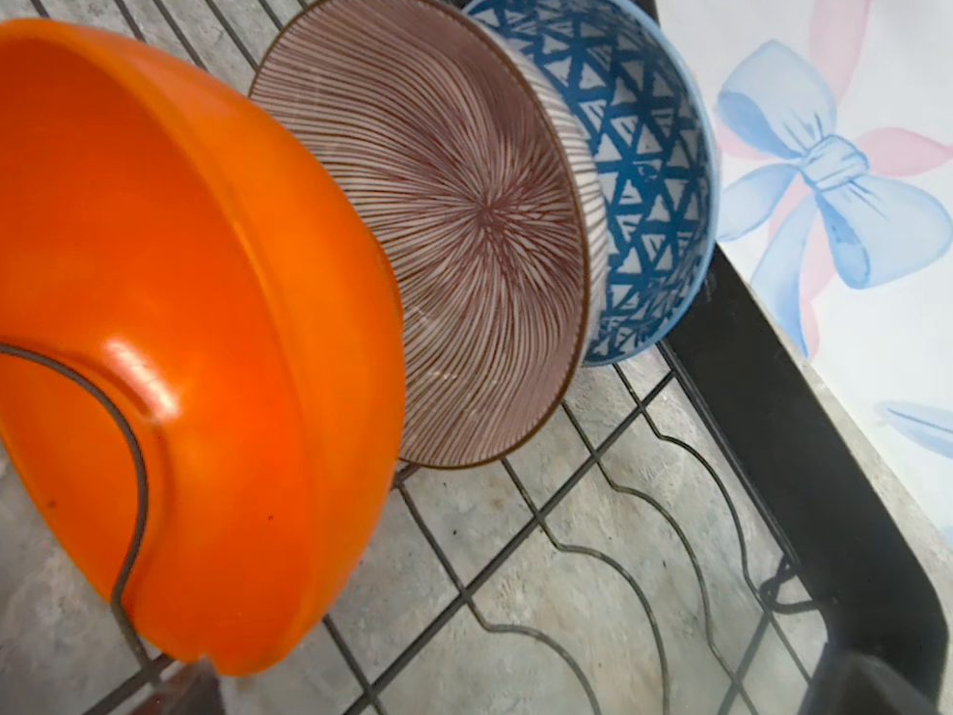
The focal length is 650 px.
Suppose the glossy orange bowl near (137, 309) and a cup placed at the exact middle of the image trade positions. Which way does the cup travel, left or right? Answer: left
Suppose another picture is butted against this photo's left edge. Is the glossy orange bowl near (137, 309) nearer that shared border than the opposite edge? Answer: yes
